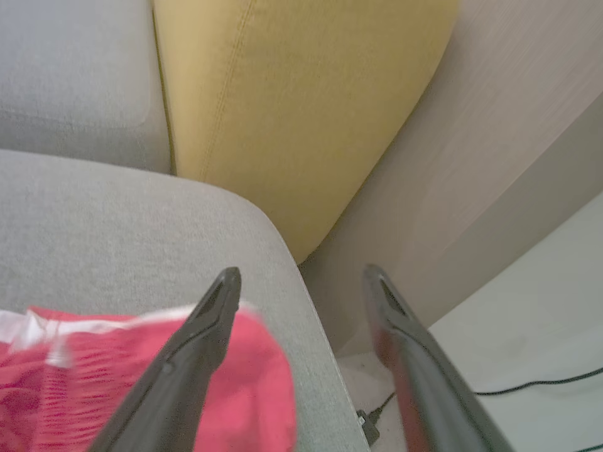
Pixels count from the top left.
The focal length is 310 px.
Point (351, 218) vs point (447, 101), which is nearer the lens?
Point (447, 101)
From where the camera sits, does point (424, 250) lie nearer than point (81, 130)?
No
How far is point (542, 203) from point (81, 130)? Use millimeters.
610mm
